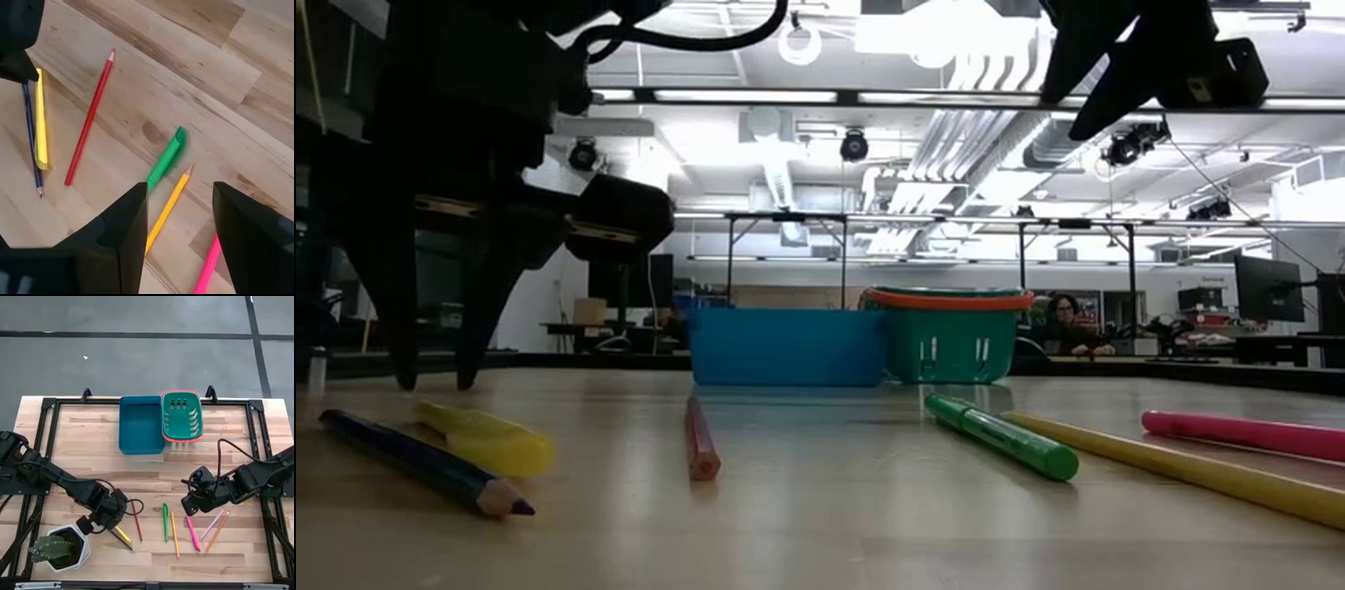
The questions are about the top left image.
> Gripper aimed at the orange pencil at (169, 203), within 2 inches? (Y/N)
N
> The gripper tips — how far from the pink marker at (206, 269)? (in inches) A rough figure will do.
7
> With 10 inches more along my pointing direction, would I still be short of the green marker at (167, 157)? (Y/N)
N
